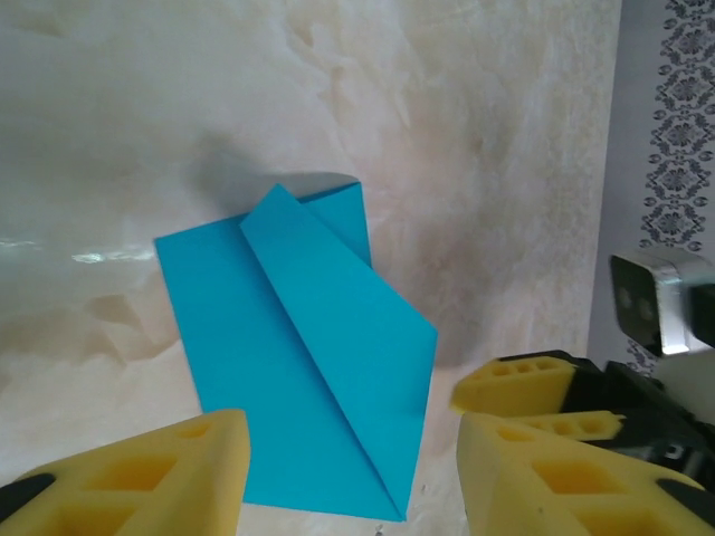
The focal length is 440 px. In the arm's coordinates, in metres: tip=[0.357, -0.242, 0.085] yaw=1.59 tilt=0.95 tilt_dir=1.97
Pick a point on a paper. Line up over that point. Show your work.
Paper: at (298, 340)
Where the gripper would land: (179, 362)
Gap right in the picture ≈ 0.047 m
Gap up in the picture ≈ -0.003 m
Picture right, in the arm's axes = (cos(yaw), sin(yaw)) = (cos(1.59), sin(1.59)) = (-0.019, 1.000)
Picture up, in the arm's axes = (-sin(yaw), cos(yaw)) = (-1.000, -0.019)
Move = gap right · picture right + gap up · picture up = 0.047 · (-0.019, 1.000) + (-0.003) · (-1.000, -0.019) = (0.002, 0.047) m
Goal = tip + move = (0.357, -0.242) + (0.002, 0.047) = (0.359, -0.195) m
Distance to move = √(0.002² + 0.047²) = 0.047 m
Lined up already (within 0.02 m)? 0.047 ≥ 0.02, so no
